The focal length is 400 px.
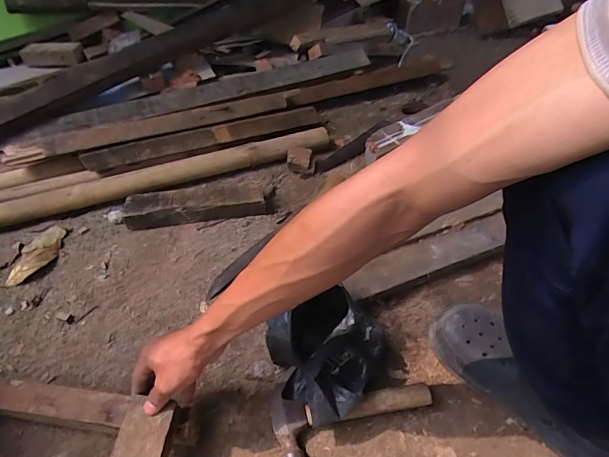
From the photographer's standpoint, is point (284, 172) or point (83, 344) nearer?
point (83, 344)

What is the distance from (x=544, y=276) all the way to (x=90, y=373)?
23.48 inches

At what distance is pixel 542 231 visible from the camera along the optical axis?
0.962 ft

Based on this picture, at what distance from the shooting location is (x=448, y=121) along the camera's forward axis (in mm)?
293

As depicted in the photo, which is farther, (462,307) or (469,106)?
(462,307)

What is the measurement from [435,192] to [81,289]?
2.061 feet

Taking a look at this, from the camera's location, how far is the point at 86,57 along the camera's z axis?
3.259 feet

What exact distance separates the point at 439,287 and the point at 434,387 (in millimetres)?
182

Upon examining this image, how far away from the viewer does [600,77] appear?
22.3cm

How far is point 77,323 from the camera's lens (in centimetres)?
62.5

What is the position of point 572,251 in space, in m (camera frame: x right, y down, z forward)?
(0.176, 0.015, 0.276)

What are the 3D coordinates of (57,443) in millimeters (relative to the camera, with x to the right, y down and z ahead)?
(-335, 291, 513)

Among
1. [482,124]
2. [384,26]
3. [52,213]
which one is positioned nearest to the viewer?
[482,124]

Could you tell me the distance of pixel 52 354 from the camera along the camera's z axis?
0.589 meters

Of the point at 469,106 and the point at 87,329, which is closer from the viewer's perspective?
the point at 469,106

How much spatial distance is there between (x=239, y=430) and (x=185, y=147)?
573 mm

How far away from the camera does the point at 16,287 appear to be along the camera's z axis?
0.662m

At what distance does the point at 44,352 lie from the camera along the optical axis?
59.2 centimetres

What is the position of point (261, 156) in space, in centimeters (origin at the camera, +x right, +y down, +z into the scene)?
(-9.8, -16.0, 88.0)

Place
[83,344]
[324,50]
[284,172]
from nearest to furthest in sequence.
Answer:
[83,344] → [284,172] → [324,50]

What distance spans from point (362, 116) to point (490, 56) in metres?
0.666

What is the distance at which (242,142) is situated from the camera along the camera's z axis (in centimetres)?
88.6

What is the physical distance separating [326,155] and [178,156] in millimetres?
343
